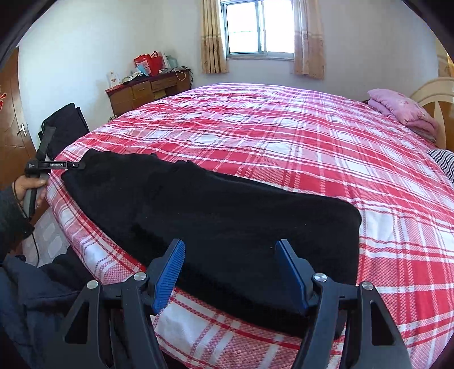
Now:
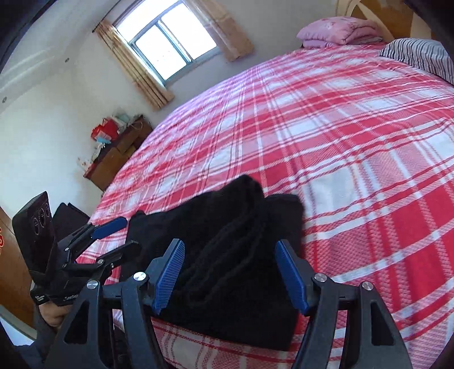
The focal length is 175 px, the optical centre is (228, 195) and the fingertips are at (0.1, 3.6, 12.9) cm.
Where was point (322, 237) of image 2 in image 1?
[368, 254]
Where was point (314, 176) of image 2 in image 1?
[368, 208]
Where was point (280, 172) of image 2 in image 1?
[339, 190]
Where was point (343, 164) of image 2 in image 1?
[389, 212]
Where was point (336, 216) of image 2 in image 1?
[378, 244]
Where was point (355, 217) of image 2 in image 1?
[391, 251]
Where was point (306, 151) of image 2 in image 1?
[361, 187]
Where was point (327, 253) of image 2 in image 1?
[369, 268]
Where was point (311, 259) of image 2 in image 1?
[360, 267]
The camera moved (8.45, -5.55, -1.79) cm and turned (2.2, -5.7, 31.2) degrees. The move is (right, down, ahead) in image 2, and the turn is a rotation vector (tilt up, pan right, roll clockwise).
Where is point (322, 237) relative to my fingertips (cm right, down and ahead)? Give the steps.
Same point in image 1: (368, 254)
Lens distortion: too large to triangulate
Estimated depth ≈ 12.7 cm
Right of the camera ≈ 7.8 cm
Down from the camera ≈ 3.4 cm
Offset = (right, down, depth) − fingertips = (7.8, 3.4, 12.7) − (0.1, 3.6, 12.9) = (7.7, -0.2, -0.2) cm
Between the fingers? no
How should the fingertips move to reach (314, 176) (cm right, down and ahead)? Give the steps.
Same point in image 1: (368, 208)
Lens distortion: too large to triangulate
Estimated depth ≈ 17.0 cm
Right of the camera ≈ 9.2 cm
Down from the camera ≈ -2.1 cm
Offset = (right, down, depth) − fingertips = (9.2, -2.1, 17.0) − (0.1, 3.6, 12.9) = (9.1, -5.7, 4.1) cm
Between the fingers? no
